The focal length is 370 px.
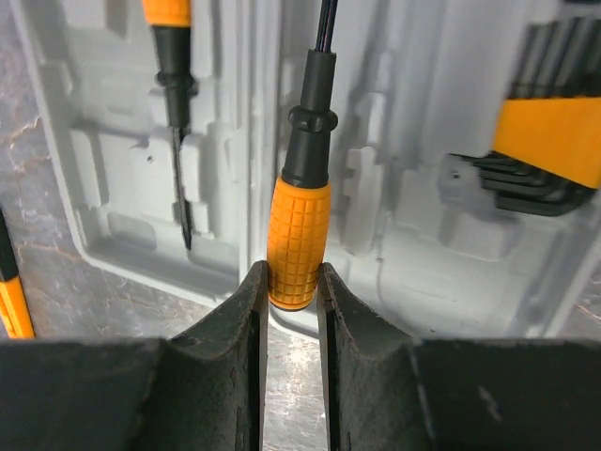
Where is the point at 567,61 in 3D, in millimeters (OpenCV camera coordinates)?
(79, -49, 107)

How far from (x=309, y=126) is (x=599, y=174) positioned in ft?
0.302

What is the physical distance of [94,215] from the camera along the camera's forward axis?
0.221 metres

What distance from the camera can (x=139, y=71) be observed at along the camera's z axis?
18.1 centimetres

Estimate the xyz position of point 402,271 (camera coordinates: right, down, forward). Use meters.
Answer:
(0.047, 0.020, 0.168)

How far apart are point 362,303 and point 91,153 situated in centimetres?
17.3

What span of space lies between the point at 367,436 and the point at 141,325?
24.7cm

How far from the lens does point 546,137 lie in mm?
116

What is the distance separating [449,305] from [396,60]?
0.351 feet

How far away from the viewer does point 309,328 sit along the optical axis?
20.6 cm

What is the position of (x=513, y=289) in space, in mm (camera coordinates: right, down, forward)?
(89, 26, 151)

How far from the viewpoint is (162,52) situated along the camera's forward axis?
14.9cm

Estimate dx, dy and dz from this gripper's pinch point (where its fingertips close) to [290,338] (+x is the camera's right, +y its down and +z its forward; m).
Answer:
(-0.003, 0.050, 0.072)

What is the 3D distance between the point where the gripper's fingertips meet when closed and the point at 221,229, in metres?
0.058

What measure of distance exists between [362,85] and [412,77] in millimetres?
19

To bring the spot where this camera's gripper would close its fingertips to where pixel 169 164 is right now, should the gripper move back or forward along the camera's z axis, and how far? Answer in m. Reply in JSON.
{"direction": "forward", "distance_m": 0.027}

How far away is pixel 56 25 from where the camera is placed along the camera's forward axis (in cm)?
17.8

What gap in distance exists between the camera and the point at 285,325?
207 mm

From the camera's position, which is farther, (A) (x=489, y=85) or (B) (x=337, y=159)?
(B) (x=337, y=159)

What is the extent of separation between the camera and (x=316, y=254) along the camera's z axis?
0.446ft

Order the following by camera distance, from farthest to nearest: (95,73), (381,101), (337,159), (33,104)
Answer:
(33,104)
(95,73)
(337,159)
(381,101)

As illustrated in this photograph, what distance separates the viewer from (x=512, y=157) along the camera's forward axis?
0.405ft

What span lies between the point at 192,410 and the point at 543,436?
4.3 cm

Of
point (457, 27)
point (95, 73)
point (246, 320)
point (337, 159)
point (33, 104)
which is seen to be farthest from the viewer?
point (33, 104)

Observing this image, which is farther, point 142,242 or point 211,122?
point 142,242

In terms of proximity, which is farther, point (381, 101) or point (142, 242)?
point (142, 242)

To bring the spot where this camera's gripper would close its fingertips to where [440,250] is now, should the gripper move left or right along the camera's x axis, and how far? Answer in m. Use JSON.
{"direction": "right", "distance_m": 0.061}
